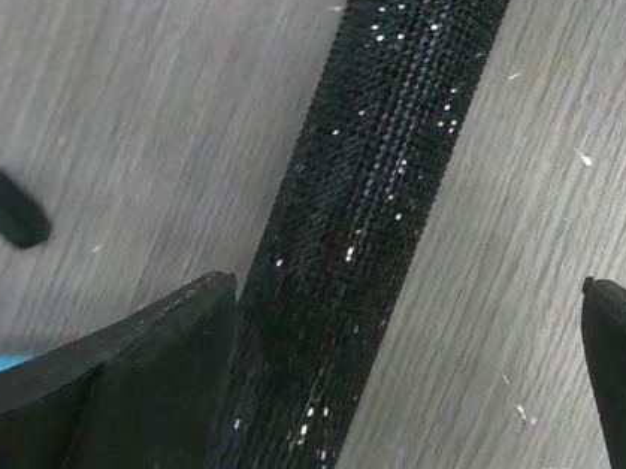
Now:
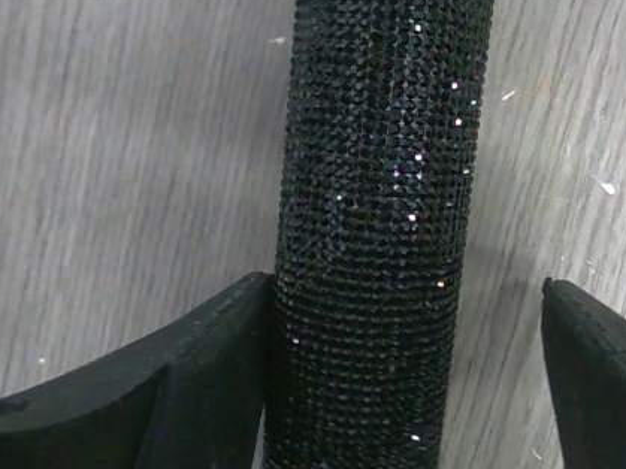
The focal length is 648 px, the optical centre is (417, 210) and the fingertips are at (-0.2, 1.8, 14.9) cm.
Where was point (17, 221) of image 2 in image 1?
[97, 127]
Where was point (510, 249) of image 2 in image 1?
[503, 200]
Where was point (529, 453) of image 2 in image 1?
[501, 378]
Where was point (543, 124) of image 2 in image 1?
[539, 102]
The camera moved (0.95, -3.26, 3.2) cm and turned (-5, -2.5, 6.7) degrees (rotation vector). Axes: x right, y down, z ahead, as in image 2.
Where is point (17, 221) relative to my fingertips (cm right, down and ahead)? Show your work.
Match in image 1: (97, 127)
Lens distortion: small
Corrected for the turn = (97, 127) rotated by (5, 2.5, -6.7) degrees = (117, 107)
Disparity in y = 107 - 221 = -114 px
Pixels from centre = 107 - 210 = -103 px
Depth = (focal length × move down - pixels from centre × move ahead) / disparity = (648 × (-3.26) - (-103) × 3.2) / (-114) = (-2112.48 - (-329.6)) / (-114) = -1782.88 / (-114) = 15.6 cm
Right of the camera ≈ -9.8 cm
Down from the camera ≈ 0.3 cm
Offset = (right, down, depth) - fingertips = (-9.8, 0.3, 15.6) - (-0.2, 1.8, 14.9) = (-9.6, -1.5, 0.7) cm
Between the fingers? no
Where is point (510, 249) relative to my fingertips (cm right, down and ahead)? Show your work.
Match in image 1: (503, 200)
Lens distortion: small
Corrected for the turn = (503, 200) rotated by (5, 2.5, -6.7) degrees = (527, 131)
Disparity in y = 131 - 249 = -118 px
Pixels from centre = 131 - 210 = -79 px
Depth = (focal length × move down - pixels from centre × move ahead) / disparity = (648 × (-3.26) - (-79) × 3.2) / (-118) = (-2112.48 - (-252.8)) / (-118) = -1859.68 / (-118) = 15.8 cm
Right of the camera = (x - centre x) × depth / focal length = (510 - 417) × 15.8 / 648 = 2.3 cm
Down from the camera = (y - centre y) × depth / focal length = (249 - 210) × 15.8 / 648 = 1.0 cm
Offset = (right, down, depth) - fingertips = (2.3, 1.0, 15.8) - (-0.2, 1.8, 14.9) = (2.5, -0.8, 0.9) cm
Between the fingers? maybe
